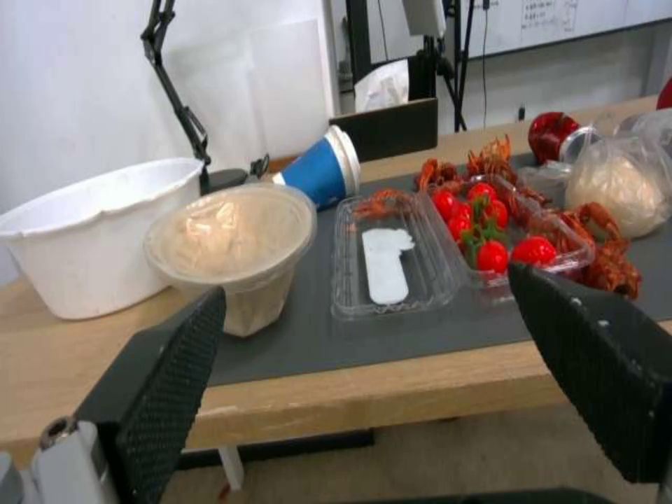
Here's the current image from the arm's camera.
Q1. Please give distance of the spot at pixel 292,386 from the spot at pixel 136,132.
a: 472mm
b: 792mm
A1. b

Q2. distance camera the spot at pixel 292,386
a: 485mm
b: 257mm
c: 1725mm
d: 914mm
A2. b

Q3. What depth does the camera see the spot at pixel 258,81 at?
a: 131mm
b: 769mm
c: 236mm
d: 426mm
A3. b

Q4. the spot at pixel 25,429 or the spot at pixel 644,322 nearer to camera
a: the spot at pixel 25,429
b: the spot at pixel 644,322
A4. b

Q5. depth from camera for the spot at pixel 136,132
a: 832mm
b: 1244mm
A5. a

